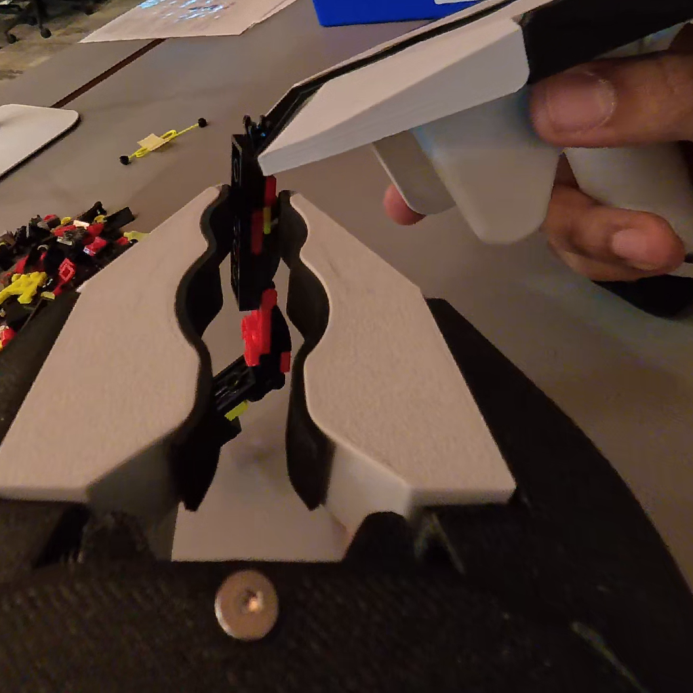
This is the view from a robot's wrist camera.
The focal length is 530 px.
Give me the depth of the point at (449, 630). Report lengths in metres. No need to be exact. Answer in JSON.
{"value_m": 0.06}

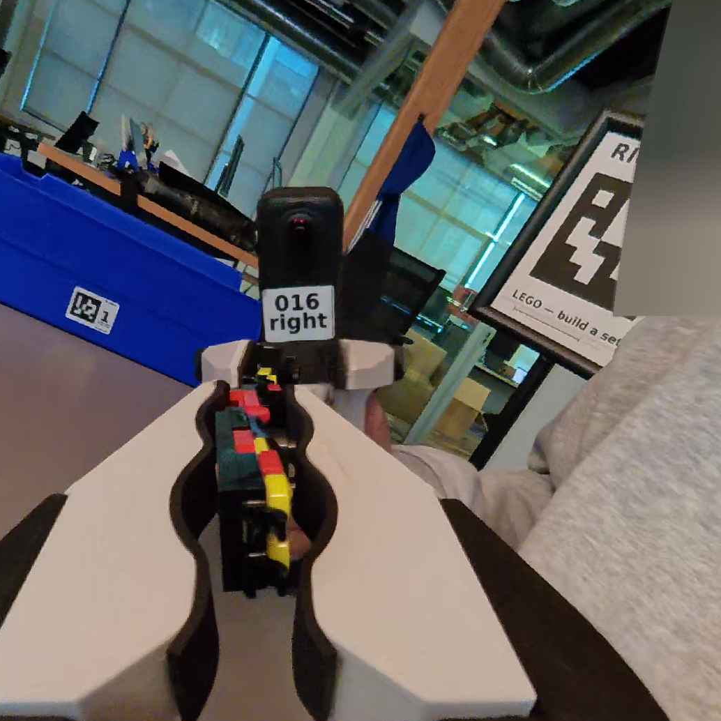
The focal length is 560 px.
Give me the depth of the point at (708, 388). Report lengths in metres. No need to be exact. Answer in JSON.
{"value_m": 0.32}

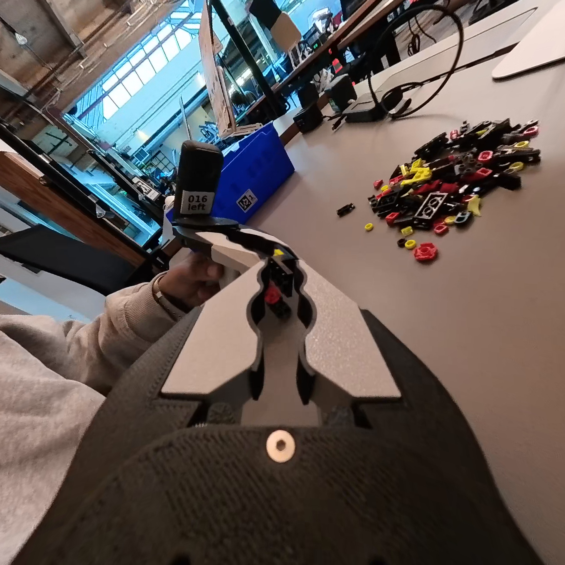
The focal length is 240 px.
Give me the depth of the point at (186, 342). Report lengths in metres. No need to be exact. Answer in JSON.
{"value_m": 0.08}

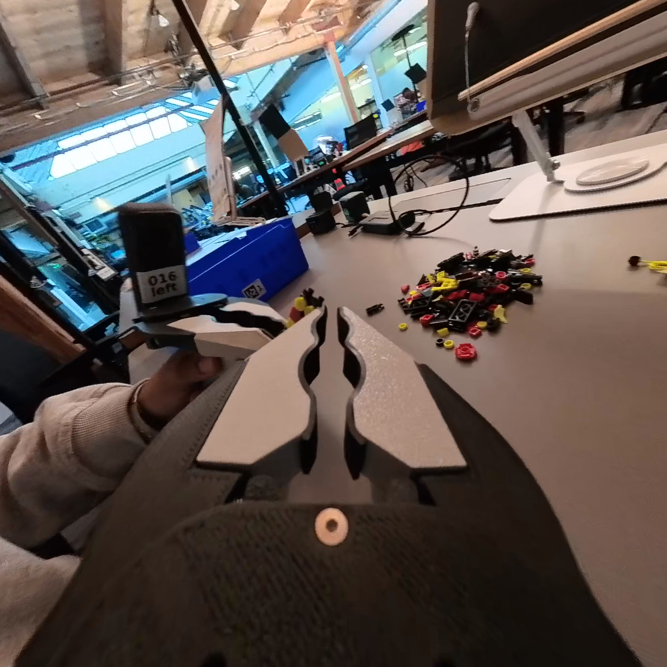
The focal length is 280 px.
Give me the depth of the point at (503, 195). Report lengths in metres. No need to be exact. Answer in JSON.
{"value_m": 0.45}

